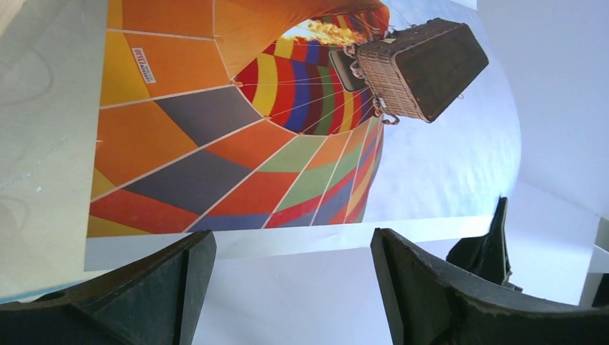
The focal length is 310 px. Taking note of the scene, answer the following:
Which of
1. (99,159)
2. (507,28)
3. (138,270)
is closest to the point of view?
(138,270)

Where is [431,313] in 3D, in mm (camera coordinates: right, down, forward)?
(31, 35, 78)

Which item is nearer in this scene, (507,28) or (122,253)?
(122,253)

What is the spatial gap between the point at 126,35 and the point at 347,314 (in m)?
0.85

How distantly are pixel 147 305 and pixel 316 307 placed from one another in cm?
84.4

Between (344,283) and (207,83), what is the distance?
793 mm

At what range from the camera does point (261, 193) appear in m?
0.19

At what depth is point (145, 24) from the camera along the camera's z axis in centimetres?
16.1

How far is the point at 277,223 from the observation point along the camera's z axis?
0.19 metres

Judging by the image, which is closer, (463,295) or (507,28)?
(463,295)

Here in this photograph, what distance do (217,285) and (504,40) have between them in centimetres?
88.0

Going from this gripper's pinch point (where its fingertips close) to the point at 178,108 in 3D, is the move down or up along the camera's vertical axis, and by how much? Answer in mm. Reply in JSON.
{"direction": "up", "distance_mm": 61}

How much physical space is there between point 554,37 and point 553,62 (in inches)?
1.78

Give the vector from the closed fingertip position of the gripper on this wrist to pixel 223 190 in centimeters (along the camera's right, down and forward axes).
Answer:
(-4.1, -1.7, 2.8)

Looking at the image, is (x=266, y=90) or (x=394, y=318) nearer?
(x=394, y=318)

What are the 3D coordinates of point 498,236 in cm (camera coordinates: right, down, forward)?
(17.6, 5.7, 28.5)

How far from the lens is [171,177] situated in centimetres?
16.3

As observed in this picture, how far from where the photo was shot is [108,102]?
0.15 m

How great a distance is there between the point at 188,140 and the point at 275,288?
783 mm

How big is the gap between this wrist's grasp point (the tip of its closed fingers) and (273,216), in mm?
43

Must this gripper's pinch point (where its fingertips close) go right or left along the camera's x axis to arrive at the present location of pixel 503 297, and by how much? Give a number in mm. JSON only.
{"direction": "right", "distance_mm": 47}

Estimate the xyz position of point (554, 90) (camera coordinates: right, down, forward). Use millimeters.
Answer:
(418, -145, 519)

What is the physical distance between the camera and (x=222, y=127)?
6.94 inches

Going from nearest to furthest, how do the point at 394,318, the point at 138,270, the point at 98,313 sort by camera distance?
the point at 98,313
the point at 138,270
the point at 394,318

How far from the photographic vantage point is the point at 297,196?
19.7 centimetres

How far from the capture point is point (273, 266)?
0.89 m

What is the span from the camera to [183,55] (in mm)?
168
